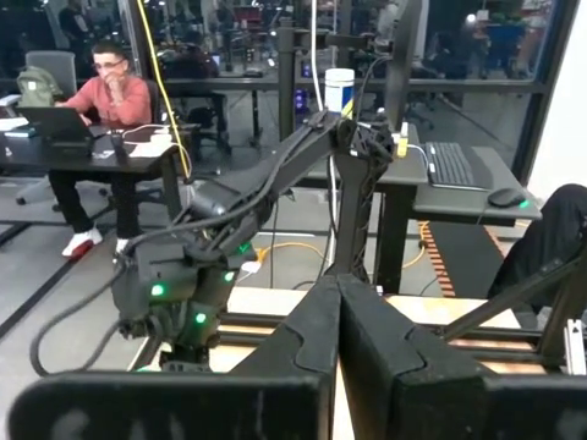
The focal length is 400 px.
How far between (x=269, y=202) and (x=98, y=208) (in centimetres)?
283.3

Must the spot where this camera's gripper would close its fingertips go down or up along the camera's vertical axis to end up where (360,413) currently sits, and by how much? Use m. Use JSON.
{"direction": "down", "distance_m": 0.018}

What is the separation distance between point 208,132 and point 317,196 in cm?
115.3

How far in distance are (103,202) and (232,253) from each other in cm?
289.1

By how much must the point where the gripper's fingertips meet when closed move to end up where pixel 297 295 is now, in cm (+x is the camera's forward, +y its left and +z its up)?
(76.6, 0.3, -14.6)

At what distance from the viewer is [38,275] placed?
2.371m

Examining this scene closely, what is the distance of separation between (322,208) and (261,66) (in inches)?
51.68

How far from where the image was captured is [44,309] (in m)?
2.109

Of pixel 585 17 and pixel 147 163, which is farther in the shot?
pixel 585 17

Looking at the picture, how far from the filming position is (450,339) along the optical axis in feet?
2.320

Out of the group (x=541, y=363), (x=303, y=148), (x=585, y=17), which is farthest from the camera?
(x=585, y=17)

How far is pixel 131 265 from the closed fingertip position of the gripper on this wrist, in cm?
35.8

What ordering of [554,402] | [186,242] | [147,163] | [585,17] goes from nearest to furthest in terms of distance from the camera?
[554,402], [186,242], [147,163], [585,17]

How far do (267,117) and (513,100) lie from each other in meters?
2.024

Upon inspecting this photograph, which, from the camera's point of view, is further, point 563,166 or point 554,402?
point 563,166

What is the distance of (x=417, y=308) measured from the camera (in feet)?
2.745

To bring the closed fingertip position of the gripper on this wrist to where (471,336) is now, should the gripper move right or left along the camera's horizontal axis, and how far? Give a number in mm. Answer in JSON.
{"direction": "right", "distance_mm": 323}

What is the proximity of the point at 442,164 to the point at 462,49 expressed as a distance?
2.287m

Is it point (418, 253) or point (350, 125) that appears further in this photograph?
point (418, 253)

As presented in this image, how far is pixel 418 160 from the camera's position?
1219 millimetres

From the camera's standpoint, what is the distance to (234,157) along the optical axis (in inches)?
139.55

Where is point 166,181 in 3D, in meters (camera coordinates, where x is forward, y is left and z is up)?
(2.097, 0.665, 0.202)

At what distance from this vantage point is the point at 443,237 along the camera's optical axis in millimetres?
2508

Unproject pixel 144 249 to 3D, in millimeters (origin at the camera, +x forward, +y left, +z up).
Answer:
(407, 152, -31)

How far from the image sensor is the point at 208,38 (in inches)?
128.53

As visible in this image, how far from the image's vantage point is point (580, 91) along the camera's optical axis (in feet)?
8.958

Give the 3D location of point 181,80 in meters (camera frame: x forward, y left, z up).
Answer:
(3.396, 0.952, 1.193)
